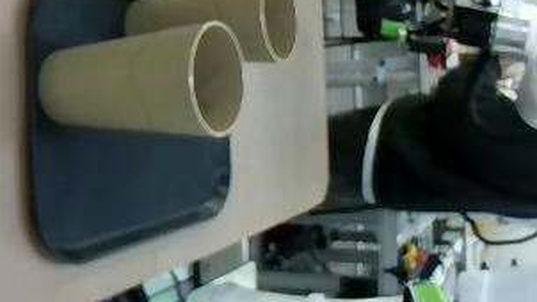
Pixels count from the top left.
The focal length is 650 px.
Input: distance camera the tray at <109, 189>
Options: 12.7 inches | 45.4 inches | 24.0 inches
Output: 24.0 inches
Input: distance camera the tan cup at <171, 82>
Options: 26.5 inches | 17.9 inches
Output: 17.9 inches
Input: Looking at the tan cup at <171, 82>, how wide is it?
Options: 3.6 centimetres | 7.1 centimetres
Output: 7.1 centimetres
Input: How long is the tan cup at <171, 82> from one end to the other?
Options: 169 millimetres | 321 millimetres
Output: 169 millimetres
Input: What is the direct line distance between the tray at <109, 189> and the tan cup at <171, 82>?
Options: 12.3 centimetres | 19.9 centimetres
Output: 19.9 centimetres
